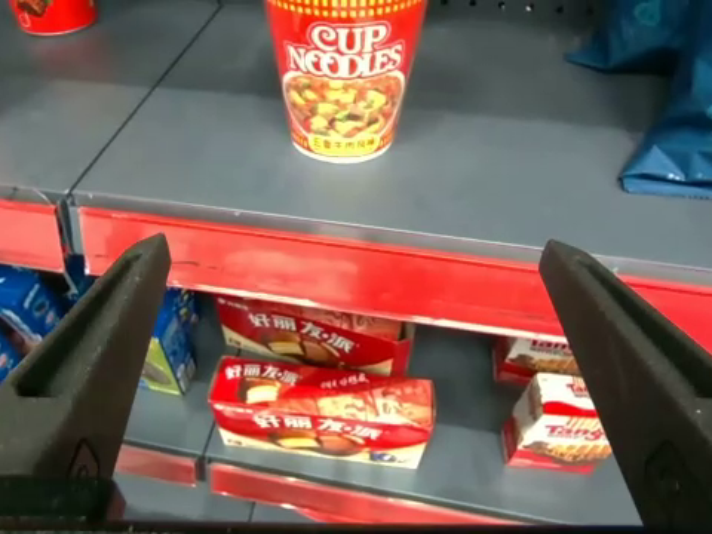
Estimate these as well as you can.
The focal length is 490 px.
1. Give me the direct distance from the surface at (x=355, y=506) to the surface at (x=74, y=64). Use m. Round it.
About 0.54 m.
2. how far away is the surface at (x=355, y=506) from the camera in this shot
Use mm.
About 580 mm.
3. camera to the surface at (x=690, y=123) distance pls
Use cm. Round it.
About 31 cm.
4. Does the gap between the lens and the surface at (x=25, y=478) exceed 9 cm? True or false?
False.
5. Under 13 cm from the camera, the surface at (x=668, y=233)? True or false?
False.
